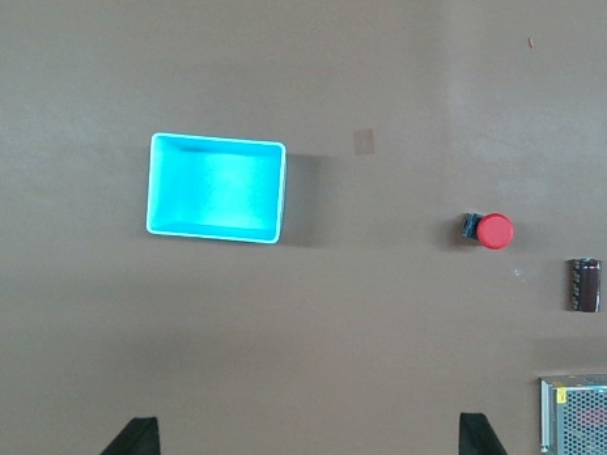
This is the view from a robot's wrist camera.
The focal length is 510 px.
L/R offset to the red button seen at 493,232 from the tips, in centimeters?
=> I'd say 16.7 centimeters to the right.
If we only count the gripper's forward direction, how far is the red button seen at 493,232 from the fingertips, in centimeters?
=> 37.4 centimeters ahead.
